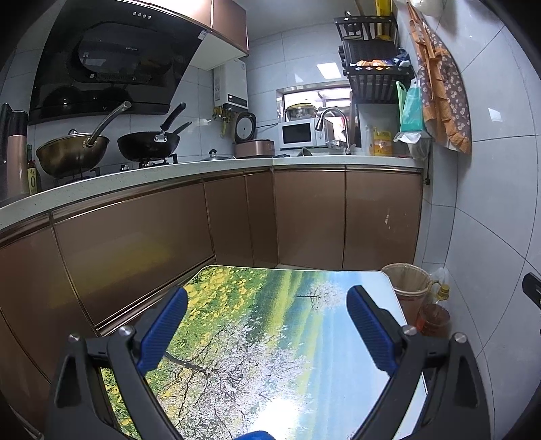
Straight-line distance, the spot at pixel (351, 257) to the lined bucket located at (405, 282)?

393 mm

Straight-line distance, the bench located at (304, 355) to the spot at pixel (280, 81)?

2001 mm

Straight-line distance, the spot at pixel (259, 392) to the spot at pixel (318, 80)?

1977 mm

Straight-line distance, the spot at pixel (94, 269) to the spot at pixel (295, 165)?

1124 mm

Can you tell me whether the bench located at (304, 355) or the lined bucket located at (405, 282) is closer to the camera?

the bench

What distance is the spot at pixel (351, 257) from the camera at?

1200 mm

